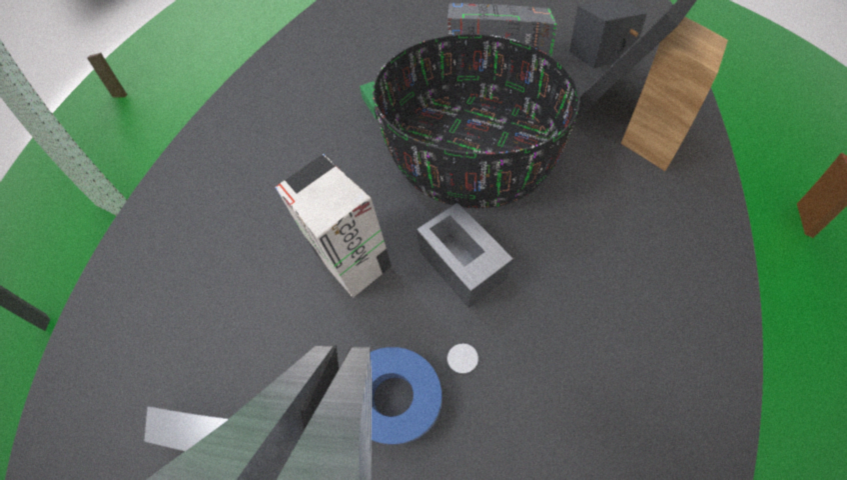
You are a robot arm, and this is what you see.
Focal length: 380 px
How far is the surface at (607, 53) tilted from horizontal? 90 deg
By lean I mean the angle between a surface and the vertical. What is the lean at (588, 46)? 0 deg
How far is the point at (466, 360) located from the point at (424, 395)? 4.5 centimetres
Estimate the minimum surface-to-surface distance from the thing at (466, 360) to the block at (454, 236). 3.0 centimetres
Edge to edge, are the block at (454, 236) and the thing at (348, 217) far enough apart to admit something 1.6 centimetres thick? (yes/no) yes
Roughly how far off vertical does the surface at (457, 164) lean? 1 deg
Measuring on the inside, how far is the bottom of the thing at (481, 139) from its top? 8.2 centimetres
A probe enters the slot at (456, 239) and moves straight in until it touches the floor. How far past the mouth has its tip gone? 2.9 centimetres
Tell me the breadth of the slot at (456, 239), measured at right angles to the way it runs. 2.1 centimetres
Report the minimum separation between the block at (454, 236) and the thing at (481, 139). 1.3 centimetres
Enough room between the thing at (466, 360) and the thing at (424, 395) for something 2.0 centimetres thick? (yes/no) no
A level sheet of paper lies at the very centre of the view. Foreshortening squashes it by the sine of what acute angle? 59 deg
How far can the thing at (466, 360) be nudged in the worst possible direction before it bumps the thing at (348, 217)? 8.7 centimetres
